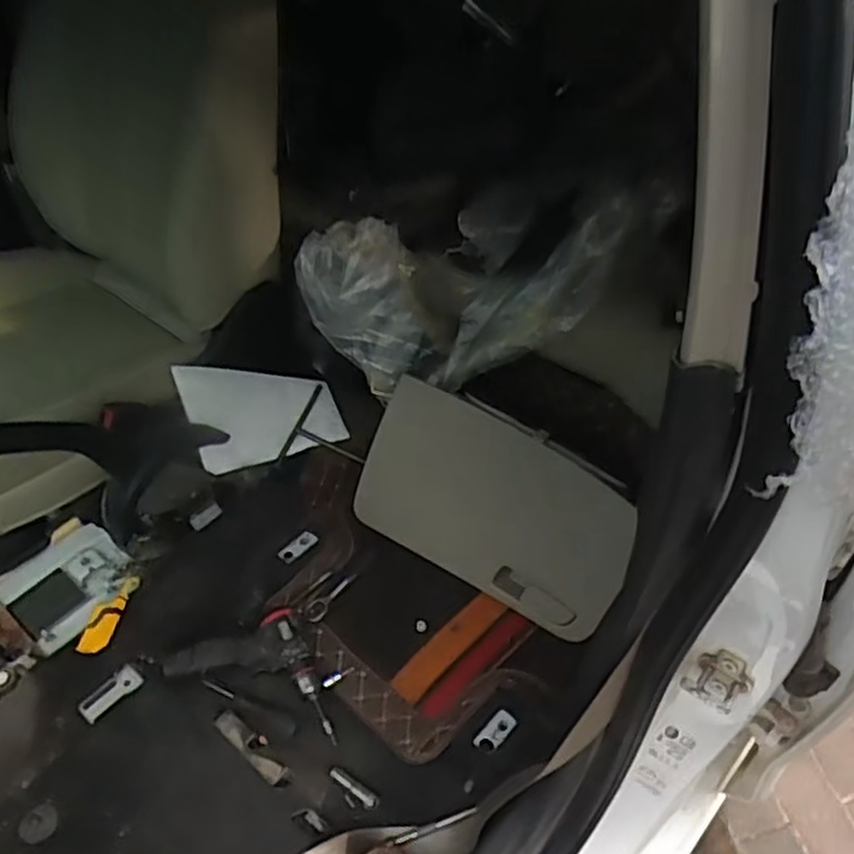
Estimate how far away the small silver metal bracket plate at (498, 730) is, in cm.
102.0
